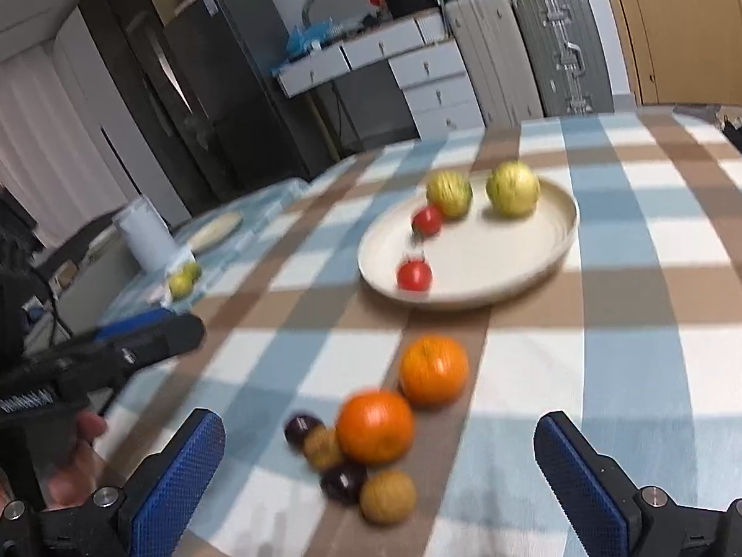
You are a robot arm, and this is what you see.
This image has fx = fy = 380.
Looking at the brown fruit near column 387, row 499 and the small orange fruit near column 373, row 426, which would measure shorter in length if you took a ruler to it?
The brown fruit
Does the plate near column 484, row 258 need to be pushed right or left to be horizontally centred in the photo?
Left
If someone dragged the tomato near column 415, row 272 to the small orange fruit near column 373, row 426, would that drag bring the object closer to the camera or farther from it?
Closer
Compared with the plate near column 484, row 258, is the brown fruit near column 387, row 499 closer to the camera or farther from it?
Closer
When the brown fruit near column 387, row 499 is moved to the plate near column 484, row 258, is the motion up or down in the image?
Up
